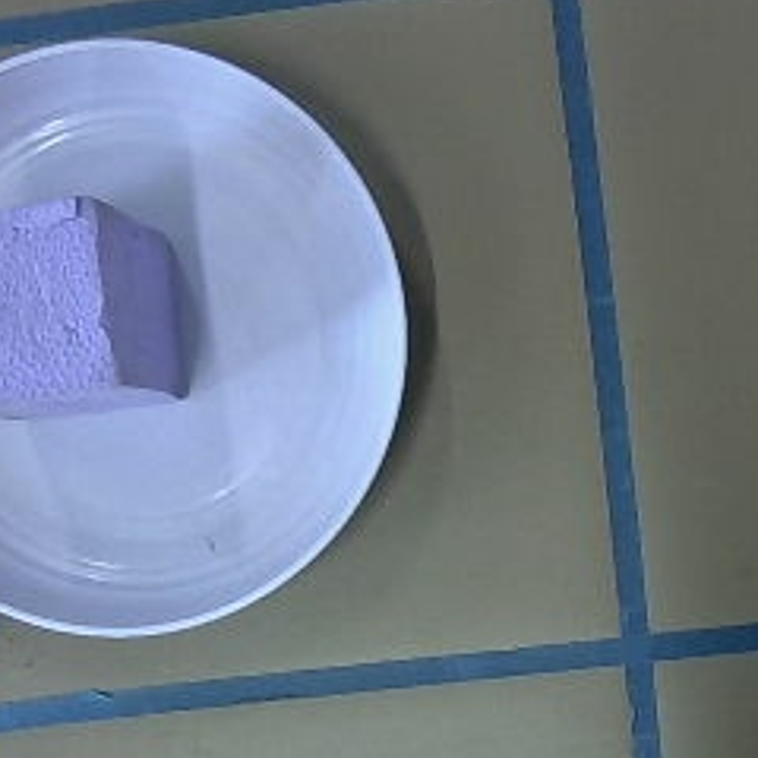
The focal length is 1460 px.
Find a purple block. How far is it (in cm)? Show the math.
Pixel: (52, 292)
Opposite edges: (47, 202), (63, 413)
Size in pixels = √((63 - 47)² + (413 - 202)²) = 212 px
Physical size ≈ 6.5 cm
Distance from the camera = focal length · physical size / size in pixels = 1460 · 6.5 / 212 = 44.8 cm
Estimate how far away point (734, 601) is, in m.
0.51
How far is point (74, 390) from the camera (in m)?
0.45
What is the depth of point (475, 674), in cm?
51.4
